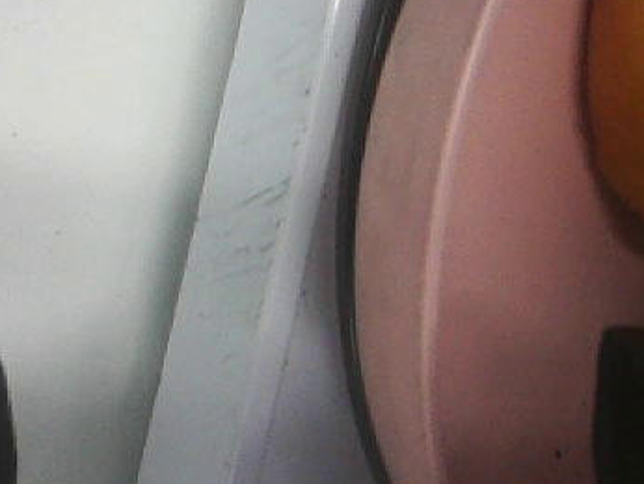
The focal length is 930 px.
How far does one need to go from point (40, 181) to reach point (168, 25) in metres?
0.043

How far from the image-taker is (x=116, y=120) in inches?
7.65

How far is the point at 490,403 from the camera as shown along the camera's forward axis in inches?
8.13

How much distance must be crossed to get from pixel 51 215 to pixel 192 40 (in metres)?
0.049

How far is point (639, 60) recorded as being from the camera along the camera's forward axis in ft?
0.605

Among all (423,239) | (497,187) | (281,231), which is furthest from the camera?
(497,187)

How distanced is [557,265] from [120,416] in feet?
0.341

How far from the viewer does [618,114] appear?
192mm

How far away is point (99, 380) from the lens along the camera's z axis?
0.207 meters

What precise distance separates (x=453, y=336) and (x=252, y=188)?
55 millimetres

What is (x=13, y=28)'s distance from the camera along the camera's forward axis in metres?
0.176

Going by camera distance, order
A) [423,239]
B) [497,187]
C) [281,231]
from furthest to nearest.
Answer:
[497,187]
[281,231]
[423,239]

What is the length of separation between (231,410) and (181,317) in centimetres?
2.5

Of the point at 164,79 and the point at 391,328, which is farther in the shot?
the point at 164,79

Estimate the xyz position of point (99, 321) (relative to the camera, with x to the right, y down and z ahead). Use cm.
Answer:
(-4.8, 1.7, 20.4)

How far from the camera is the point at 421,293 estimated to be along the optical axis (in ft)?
0.447

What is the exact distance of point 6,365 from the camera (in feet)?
0.628

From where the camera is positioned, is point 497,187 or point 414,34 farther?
point 497,187

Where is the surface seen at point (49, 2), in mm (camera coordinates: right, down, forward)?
(-54, -47, 179)

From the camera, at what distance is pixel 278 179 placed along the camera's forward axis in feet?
0.555

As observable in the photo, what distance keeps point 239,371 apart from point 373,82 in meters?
0.058

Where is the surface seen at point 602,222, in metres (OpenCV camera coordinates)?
(0.064, -0.005, 0.217)

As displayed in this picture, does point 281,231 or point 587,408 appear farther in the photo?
point 587,408
